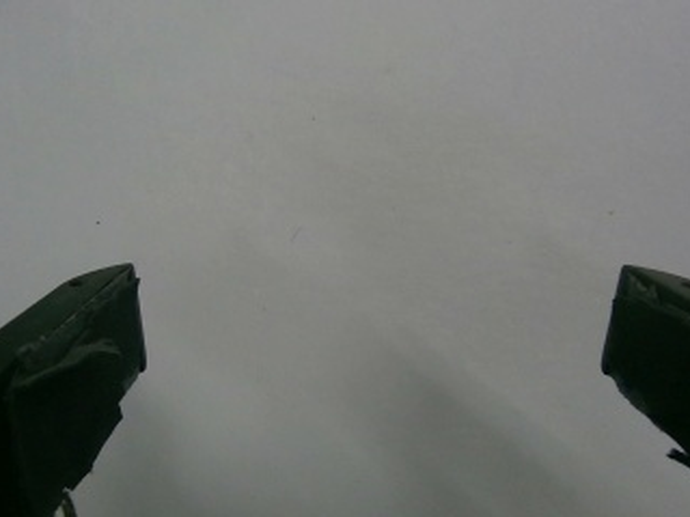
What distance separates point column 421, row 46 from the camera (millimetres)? 202
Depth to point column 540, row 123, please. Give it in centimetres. 18
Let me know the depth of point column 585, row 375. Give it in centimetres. 14
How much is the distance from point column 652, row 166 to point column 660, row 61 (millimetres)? 54
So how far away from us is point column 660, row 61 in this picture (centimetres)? 19
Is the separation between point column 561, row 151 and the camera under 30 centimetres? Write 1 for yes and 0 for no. 1
